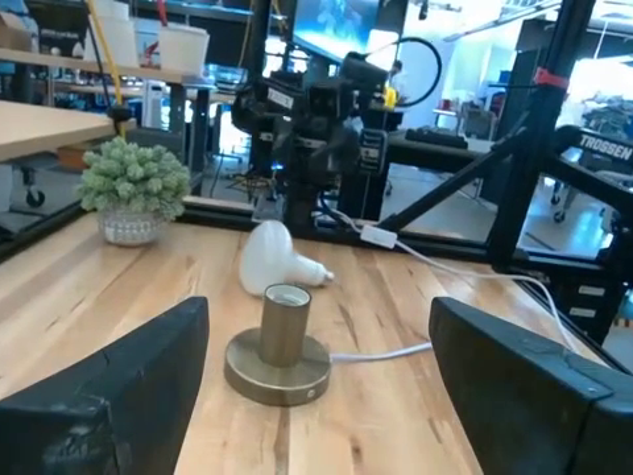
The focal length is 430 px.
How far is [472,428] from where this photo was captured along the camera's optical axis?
0.090m

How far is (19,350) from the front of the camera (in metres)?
0.359

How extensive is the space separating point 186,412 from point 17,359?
1.172 ft

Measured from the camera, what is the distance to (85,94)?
3.429 m

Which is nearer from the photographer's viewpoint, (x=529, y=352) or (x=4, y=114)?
(x=529, y=352)

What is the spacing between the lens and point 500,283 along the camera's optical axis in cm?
70.5

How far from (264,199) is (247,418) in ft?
1.817

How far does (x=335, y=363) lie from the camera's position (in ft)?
1.413

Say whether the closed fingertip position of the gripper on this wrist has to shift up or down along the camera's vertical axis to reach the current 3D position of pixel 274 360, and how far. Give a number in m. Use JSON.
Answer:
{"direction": "down", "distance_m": 0.090}

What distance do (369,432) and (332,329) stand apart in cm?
14.9

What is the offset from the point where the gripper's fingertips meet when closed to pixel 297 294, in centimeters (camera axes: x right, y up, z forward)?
(-2.0, -3.1, 27.2)

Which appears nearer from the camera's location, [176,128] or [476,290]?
[476,290]

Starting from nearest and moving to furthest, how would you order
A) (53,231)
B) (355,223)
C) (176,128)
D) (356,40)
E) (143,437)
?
(143,437) → (53,231) → (355,223) → (356,40) → (176,128)

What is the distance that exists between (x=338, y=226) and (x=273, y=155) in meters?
0.244

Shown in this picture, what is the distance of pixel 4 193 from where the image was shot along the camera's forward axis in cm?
276.9

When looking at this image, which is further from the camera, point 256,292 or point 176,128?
point 176,128

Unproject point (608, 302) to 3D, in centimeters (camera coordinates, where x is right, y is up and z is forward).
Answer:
(52.7, -11.9, 80.4)

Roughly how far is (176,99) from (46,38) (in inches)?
31.21

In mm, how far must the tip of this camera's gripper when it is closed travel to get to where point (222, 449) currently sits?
248

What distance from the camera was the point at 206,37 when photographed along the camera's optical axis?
6.977ft

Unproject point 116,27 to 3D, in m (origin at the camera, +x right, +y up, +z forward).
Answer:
(-0.950, 0.999, 1.958)

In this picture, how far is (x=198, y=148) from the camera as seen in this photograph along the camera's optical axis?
2.519 meters

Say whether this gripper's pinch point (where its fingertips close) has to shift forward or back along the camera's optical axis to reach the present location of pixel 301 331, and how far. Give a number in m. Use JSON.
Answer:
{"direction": "forward", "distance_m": 0.271}

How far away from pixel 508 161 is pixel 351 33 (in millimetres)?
717

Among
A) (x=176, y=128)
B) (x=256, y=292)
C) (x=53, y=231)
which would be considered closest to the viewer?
(x=256, y=292)

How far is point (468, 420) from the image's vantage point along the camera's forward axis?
91 mm

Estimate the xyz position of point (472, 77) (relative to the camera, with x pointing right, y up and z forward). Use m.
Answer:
(1.520, 1.571, 4.296)
